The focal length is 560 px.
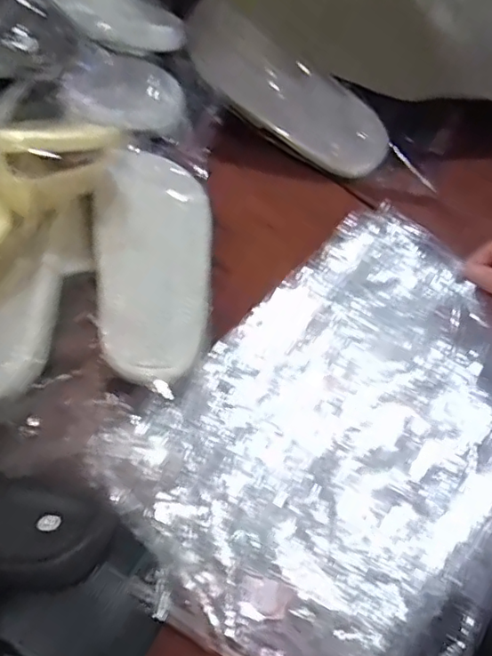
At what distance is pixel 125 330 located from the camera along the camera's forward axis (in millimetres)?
503

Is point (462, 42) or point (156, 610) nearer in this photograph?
point (156, 610)

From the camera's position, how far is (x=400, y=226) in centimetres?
59.3

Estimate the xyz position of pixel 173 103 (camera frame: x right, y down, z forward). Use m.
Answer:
(-0.080, -0.254, 0.642)

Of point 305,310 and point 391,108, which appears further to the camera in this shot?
point 391,108

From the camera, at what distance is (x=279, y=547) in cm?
48.4

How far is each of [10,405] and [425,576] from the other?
0.384 meters

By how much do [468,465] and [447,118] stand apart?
15.69 inches

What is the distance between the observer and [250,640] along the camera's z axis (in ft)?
1.475

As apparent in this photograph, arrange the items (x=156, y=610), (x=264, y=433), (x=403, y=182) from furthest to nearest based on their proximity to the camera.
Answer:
(x=403, y=182) → (x=264, y=433) → (x=156, y=610)

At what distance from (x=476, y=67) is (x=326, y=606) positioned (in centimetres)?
51.3

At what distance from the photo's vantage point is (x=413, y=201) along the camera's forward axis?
24.26 inches

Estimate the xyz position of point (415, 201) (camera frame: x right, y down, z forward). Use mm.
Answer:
(191, -142, 614)

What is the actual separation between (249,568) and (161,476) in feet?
0.360

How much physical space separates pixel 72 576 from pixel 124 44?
51.2cm

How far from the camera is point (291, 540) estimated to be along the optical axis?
0.486 m

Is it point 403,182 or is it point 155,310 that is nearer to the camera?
point 155,310

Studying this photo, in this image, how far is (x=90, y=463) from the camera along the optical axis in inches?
19.63

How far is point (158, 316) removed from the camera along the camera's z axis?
51.9 centimetres

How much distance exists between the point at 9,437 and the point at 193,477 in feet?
0.523

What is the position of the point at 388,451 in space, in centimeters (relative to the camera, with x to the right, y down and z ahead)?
(13.2, 11.4, 50.9)

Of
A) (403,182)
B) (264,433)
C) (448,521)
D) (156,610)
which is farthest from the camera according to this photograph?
(403,182)

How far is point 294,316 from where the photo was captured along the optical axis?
1.872ft
